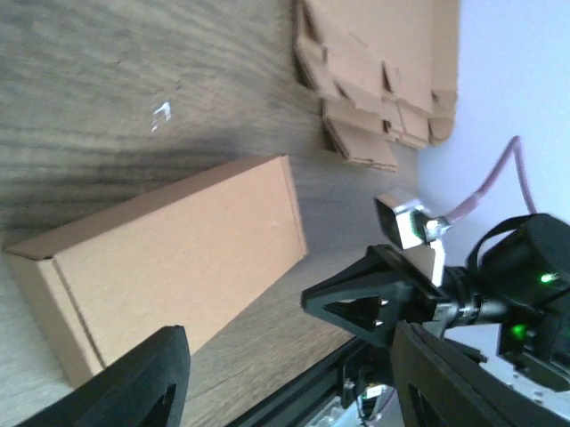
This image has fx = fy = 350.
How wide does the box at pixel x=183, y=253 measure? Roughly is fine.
~100 mm
